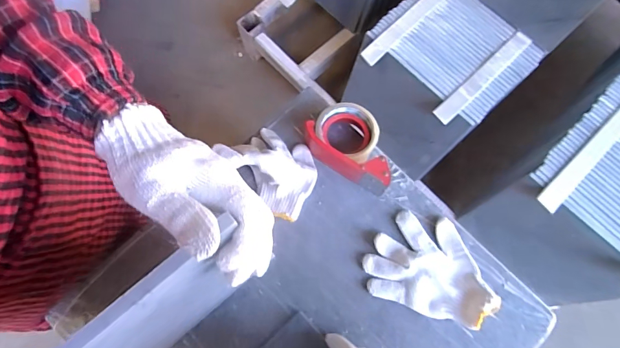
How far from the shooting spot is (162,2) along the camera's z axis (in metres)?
1.38

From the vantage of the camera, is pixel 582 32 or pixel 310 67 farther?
pixel 582 32

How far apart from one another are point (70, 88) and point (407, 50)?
2.262 ft

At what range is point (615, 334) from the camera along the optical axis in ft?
3.66

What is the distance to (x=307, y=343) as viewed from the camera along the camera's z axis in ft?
1.59

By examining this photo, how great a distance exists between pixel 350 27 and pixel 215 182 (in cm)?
102.6

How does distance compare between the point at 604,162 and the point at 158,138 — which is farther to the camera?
the point at 604,162

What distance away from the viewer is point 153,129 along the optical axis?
0.26m

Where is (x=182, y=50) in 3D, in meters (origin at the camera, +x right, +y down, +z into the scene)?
(-0.458, -0.442, 1.331)

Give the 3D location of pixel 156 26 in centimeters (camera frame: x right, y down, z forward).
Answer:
(-56.1, -54.2, 136.1)

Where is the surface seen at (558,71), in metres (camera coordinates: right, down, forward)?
(0.888, -0.367, 1.329)

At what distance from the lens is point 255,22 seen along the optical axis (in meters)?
1.19

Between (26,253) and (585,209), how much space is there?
0.87 meters

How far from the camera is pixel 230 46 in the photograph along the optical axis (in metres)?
1.31

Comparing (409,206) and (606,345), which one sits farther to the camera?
(606,345)

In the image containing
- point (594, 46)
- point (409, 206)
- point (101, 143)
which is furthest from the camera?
point (594, 46)

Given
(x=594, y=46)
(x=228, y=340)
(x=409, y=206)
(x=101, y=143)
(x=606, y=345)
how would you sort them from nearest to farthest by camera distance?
(x=101, y=143)
(x=228, y=340)
(x=409, y=206)
(x=606, y=345)
(x=594, y=46)

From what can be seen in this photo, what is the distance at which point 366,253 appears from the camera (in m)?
0.53

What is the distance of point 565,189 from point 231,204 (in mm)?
709

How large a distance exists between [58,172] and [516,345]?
59.8cm

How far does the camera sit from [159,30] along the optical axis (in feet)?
4.44

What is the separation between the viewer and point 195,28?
4.434 feet

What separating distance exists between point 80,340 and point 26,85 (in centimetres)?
16.6
